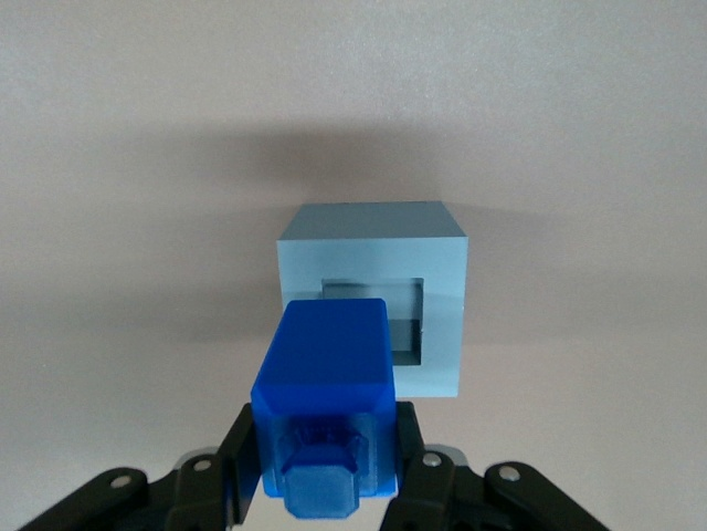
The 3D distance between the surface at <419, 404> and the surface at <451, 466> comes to 0.236 m.
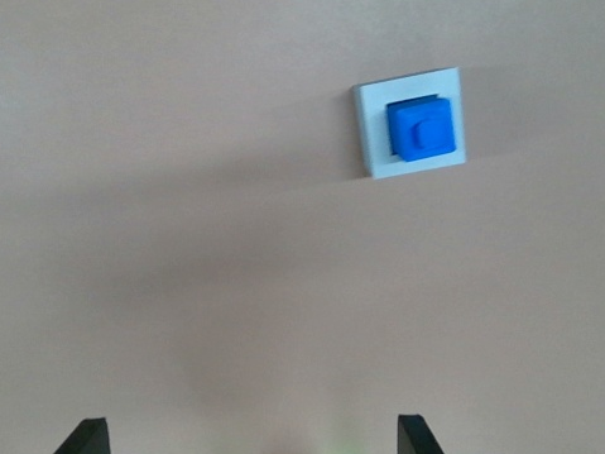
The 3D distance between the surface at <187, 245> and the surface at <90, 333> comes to 0.184 m.
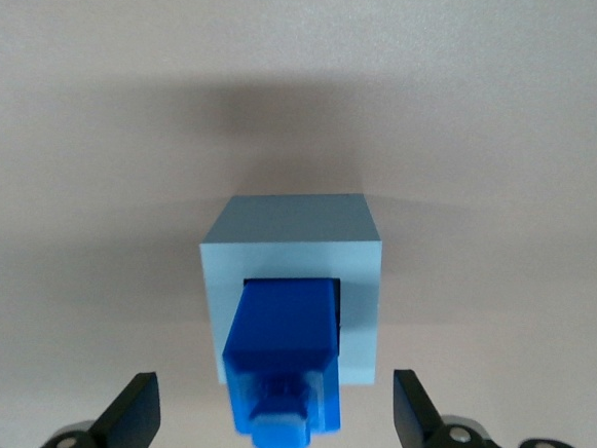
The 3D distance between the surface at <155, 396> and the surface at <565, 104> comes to 0.278 m.
